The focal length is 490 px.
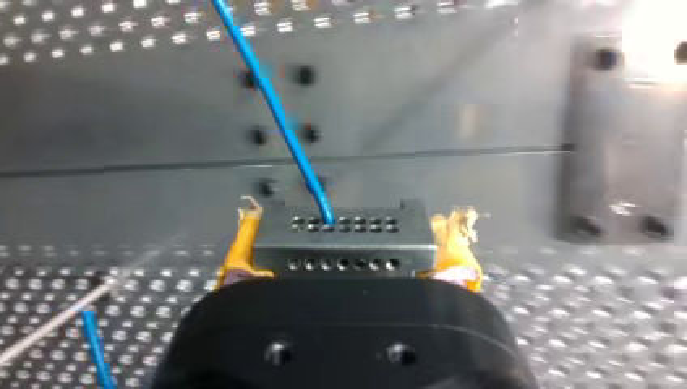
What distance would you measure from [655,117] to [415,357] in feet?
0.73

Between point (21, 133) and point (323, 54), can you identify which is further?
point (21, 133)

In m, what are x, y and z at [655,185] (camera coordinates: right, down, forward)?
(0.156, -0.011, 0.246)

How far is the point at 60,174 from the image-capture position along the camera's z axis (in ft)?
1.03

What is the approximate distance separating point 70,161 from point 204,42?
4.84 inches

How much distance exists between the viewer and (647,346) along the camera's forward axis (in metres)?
0.28

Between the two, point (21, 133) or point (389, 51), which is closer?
point (389, 51)

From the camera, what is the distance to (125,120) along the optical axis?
290 millimetres

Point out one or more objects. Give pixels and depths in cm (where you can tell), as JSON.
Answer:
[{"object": "blue cable", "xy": [277, 106]}, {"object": "grey connector", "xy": [345, 253], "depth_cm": 10.9}]

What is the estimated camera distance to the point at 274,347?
7.4 centimetres

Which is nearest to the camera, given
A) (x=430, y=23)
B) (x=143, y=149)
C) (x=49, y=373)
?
(x=430, y=23)

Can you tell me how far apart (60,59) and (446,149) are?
22.9 cm

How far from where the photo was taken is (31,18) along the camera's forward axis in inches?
11.13

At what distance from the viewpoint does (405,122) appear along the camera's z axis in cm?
25.5

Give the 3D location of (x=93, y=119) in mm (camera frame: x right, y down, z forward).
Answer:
(-152, -53, 295)

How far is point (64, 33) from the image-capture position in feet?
0.92

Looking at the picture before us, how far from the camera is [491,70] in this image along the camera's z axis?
0.24m

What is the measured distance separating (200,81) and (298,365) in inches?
9.14
